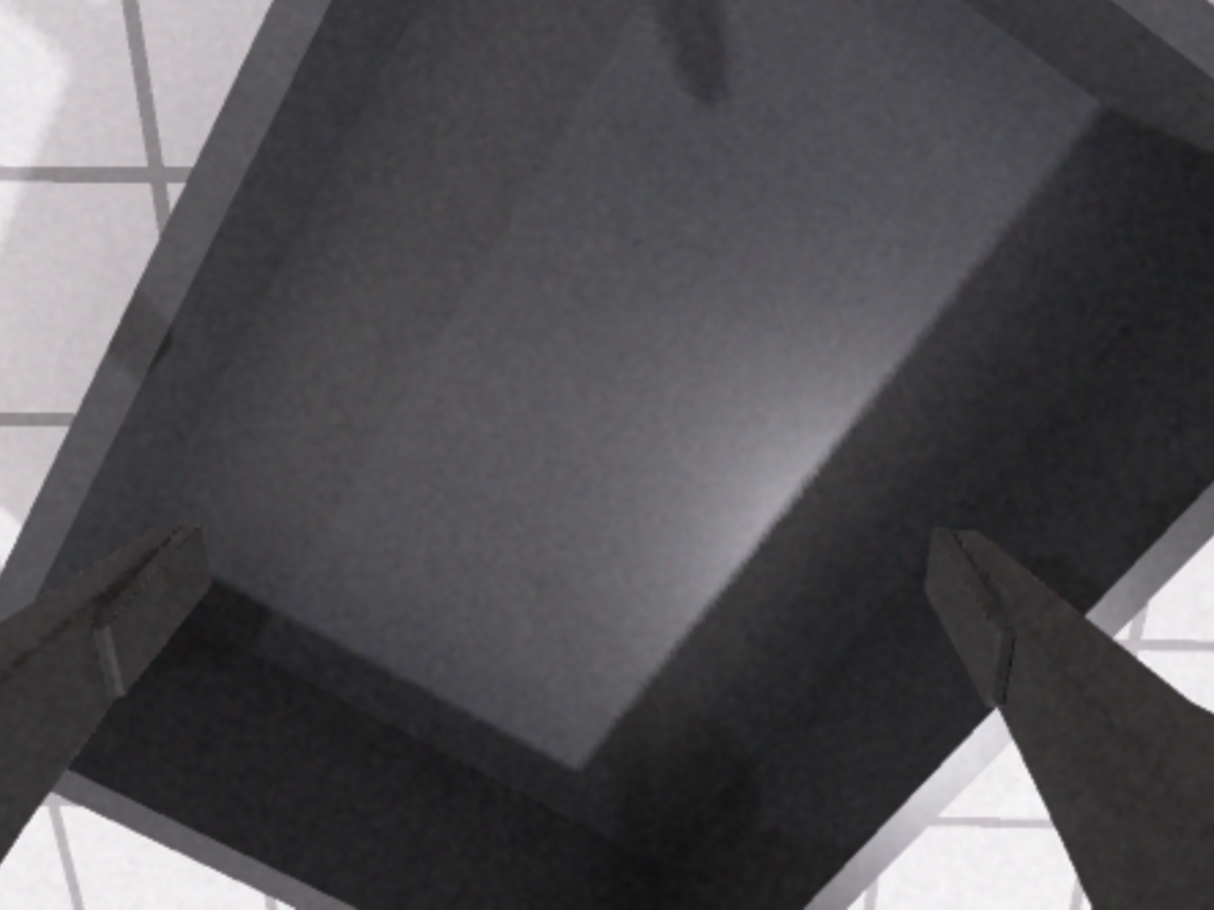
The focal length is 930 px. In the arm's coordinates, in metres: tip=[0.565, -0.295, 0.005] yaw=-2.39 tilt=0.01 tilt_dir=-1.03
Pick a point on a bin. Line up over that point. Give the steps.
Bin: pixel (668, 370)
Spot straight below the gripper: (589, 378)
Error right in the picture ≈ 0.016 m
Error up in the picture ≈ 0.001 m
Picture right, in the arm's axes = (cos(yaw), sin(yaw)) = (cos(-2.39), sin(-2.39)) = (-0.731, -0.683)
Picture up, in the arm's axes = (-sin(yaw), cos(yaw)) = (0.683, -0.731)
Move = error right * picture right + error up * picture up = 0.016 * (-0.731, -0.683) + 0.001 * (0.683, -0.731) = (-0.011, -0.012) m
Target = tip + move = (0.565, -0.295) + (-0.011, -0.012) = (0.554, -0.307) m
Length of the move = sqrt((-0.011)^2 + (-0.012)^2) = 0.016 m
Lined up to begin with (within 0.02 m)? 0.016 < 0.02, so yes
